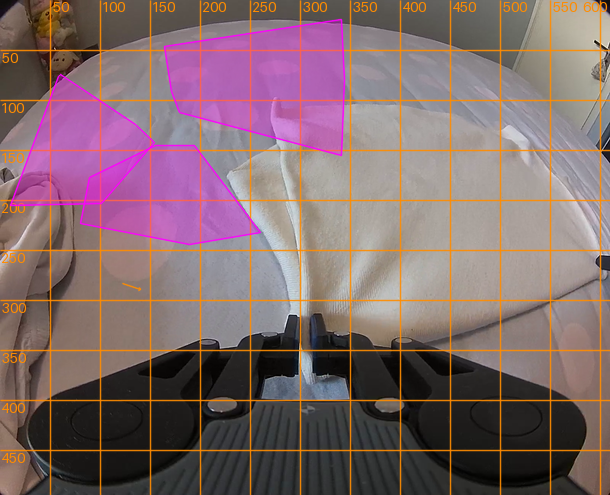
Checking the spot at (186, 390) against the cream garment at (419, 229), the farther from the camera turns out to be the cream garment at (419, 229).
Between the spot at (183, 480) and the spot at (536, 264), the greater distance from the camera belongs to the spot at (536, 264).
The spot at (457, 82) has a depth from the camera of 18.5 inches.
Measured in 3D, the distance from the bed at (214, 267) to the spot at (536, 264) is 11.1 inches.
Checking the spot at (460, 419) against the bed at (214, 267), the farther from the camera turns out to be the bed at (214, 267).
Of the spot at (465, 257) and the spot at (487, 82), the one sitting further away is the spot at (487, 82).
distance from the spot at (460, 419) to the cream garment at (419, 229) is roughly 6.5 inches
